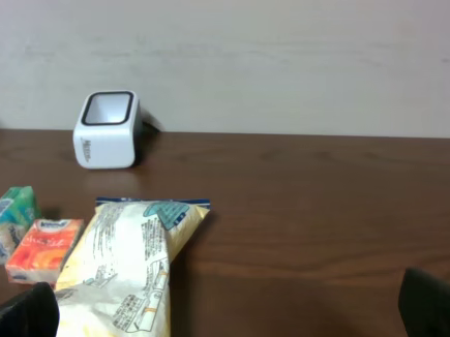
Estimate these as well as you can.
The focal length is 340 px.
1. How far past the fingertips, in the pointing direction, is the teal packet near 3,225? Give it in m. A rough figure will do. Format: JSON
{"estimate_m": 0.20}
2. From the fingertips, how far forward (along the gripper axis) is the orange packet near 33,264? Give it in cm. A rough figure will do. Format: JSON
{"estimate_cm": 17}
